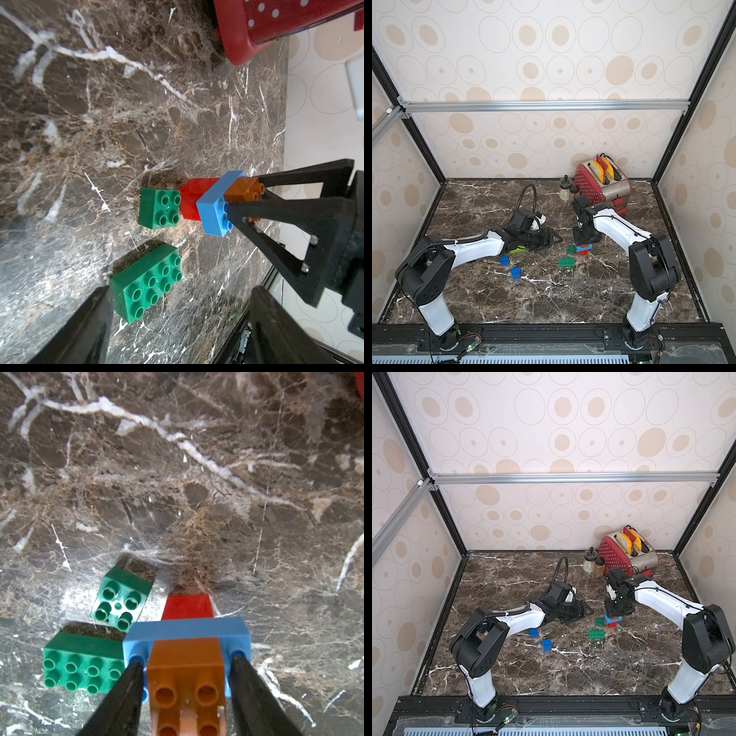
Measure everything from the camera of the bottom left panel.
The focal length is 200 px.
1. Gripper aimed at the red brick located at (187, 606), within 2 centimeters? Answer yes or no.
Yes.
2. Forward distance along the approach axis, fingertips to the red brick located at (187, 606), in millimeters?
Approx. 50 millimeters.
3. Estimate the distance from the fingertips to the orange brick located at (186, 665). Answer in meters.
My estimate: 0.013 meters.
